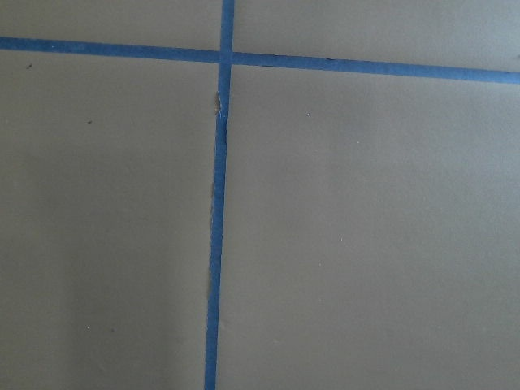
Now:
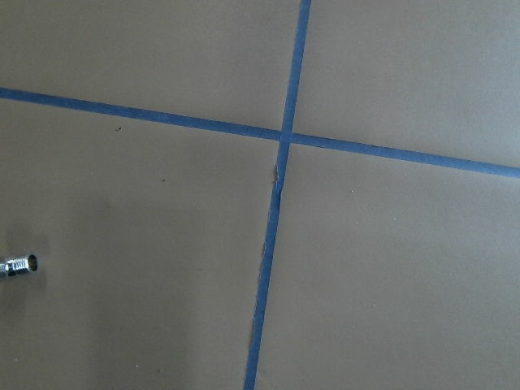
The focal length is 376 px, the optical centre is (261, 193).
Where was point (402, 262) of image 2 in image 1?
[370, 189]
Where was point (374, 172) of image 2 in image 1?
[331, 90]
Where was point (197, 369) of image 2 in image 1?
[153, 324]
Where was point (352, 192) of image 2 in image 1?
[308, 115]
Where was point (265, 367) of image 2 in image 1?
[227, 316]
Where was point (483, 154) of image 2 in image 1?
[456, 58]
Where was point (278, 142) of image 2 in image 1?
[217, 65]
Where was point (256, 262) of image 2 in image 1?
[206, 204]
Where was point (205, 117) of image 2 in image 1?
[128, 42]
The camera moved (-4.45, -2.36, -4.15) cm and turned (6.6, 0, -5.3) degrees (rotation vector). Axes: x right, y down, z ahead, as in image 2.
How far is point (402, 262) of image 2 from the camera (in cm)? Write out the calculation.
Same point in image 1: (370, 189)
Lens distortion: small
Corrected for the turn = (370, 189) rotated by (-6.6, 0, 5.3) degrees = (369, 243)
Disparity in x = 369 - 402 = -33 px
Pixels from centre = 369 - 261 = 108 px
Depth = (focal length · move right - pixels from centre · move ahead) / disparity = (376 · (-4.45) - 108 · (-4.15)) / (-33) = (-1673.2 - (-448.2)) / (-33) = -1225 / (-33) = 37.1 cm
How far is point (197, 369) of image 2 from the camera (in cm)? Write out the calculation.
Same point in image 1: (153, 324)
Lens distortion: small
Corrected for the turn = (153, 324) rotated by (-6.6, 0, 5.3) degrees = (134, 363)
Disparity in x = 134 - 197 = -63 px
Pixels from centre = 134 - 261 = -127 px
Depth = (focal length · move right - pixels from centre · move ahead) / disparity = (376 · (-4.45) - (-127) · (-4.15)) / (-63) = (-1673.2 - 527.05) / (-63) = -2200.25 / (-63) = 34.9 cm
